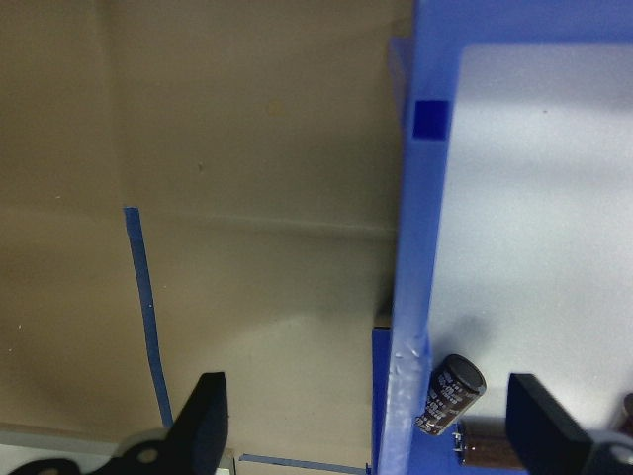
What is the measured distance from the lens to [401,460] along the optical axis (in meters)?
0.203

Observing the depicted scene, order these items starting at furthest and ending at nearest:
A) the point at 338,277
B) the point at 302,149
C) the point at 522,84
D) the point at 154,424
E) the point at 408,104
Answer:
1. the point at 154,424
2. the point at 338,277
3. the point at 302,149
4. the point at 522,84
5. the point at 408,104

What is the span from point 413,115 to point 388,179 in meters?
0.153

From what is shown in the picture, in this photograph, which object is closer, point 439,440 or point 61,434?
point 439,440

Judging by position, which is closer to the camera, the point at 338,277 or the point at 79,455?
the point at 338,277

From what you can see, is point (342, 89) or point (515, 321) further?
point (515, 321)

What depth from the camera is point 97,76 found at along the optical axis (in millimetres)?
260

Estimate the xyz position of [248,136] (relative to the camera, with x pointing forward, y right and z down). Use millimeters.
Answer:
(267, -42, -59)

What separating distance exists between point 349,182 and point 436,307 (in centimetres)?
9.7

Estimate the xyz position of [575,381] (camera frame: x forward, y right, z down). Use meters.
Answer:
(0.301, 0.167, 0.095)

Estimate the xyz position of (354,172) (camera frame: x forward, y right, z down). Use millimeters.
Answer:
(270, 20, -39)

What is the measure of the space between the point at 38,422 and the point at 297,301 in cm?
27.9

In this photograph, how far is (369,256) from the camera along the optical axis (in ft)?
0.966

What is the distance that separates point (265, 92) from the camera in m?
0.254

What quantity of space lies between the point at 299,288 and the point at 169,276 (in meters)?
0.091

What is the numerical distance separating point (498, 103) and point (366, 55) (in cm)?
7.3

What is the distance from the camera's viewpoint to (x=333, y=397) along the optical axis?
35.4cm

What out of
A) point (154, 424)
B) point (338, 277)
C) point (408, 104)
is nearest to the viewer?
point (408, 104)

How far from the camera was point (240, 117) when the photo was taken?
0.262 meters

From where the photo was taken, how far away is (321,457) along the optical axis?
1.273ft

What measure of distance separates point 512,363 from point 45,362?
0.357 meters

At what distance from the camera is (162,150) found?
0.906 feet

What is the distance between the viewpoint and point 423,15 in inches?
4.20
